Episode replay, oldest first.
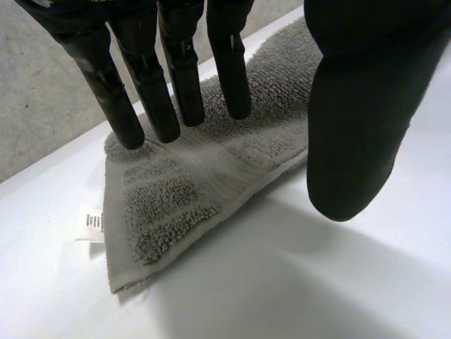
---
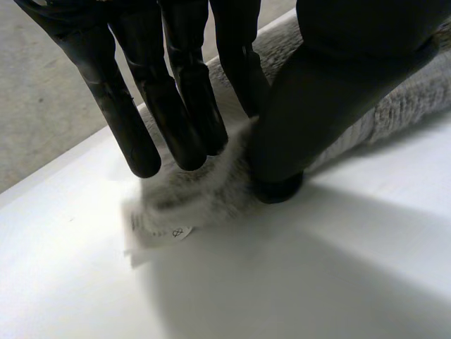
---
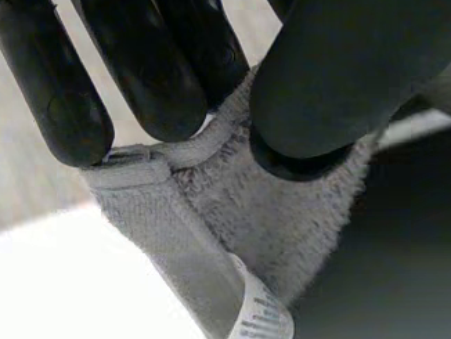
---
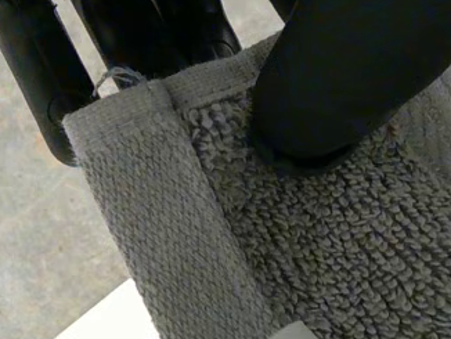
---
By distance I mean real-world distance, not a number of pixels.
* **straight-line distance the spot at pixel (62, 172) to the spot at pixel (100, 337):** 162 mm
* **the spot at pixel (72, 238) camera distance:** 547 mm
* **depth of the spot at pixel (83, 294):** 554 mm
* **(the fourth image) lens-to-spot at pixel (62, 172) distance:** 538 mm
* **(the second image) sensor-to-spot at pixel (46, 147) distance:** 524 mm
